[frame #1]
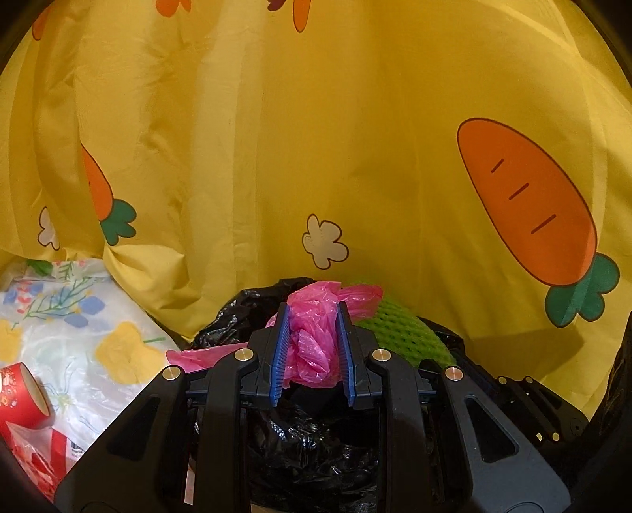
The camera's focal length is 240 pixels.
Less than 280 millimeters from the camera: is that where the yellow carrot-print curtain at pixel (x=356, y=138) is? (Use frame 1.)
yes

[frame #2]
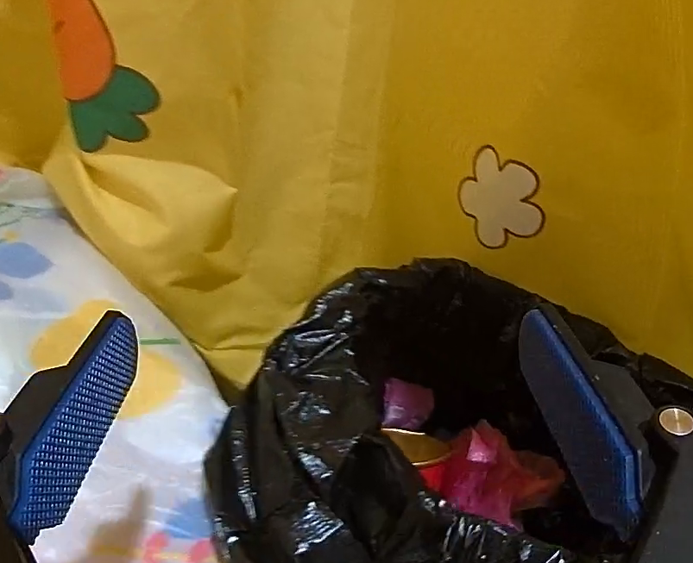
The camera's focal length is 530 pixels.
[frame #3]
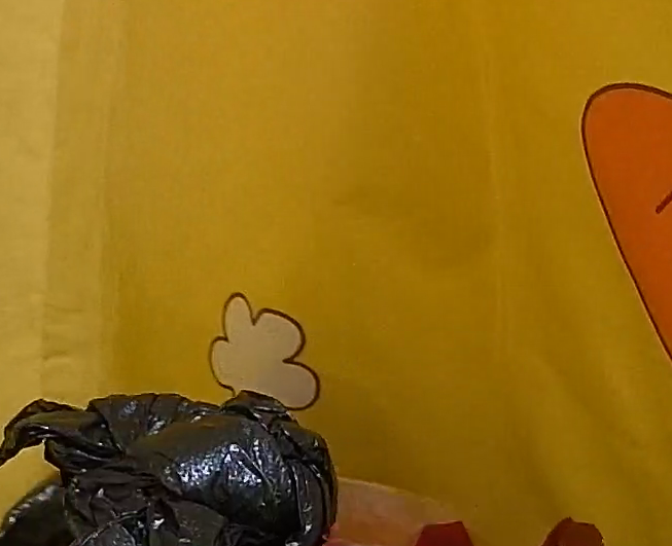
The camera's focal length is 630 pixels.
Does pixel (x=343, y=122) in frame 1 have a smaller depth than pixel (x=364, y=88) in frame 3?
yes

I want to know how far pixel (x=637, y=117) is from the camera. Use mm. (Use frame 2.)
247 millimeters

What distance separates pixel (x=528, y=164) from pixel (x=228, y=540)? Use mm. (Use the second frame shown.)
244 millimeters

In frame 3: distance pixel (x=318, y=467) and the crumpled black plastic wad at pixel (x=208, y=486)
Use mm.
28 millimeters

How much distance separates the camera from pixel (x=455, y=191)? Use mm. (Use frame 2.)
333 millimeters

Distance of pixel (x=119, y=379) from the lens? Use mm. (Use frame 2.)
110 millimeters

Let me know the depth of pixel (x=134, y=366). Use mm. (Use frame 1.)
164 millimeters

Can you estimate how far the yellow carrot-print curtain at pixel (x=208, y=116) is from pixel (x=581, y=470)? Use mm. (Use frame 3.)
220 millimeters

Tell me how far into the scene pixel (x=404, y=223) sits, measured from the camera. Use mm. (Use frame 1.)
239 millimeters

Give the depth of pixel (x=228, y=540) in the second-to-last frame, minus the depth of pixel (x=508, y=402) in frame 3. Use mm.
-105 millimeters

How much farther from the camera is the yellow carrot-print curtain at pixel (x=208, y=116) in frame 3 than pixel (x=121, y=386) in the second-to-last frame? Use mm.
158 millimeters

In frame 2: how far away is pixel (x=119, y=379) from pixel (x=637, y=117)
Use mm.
273 millimeters

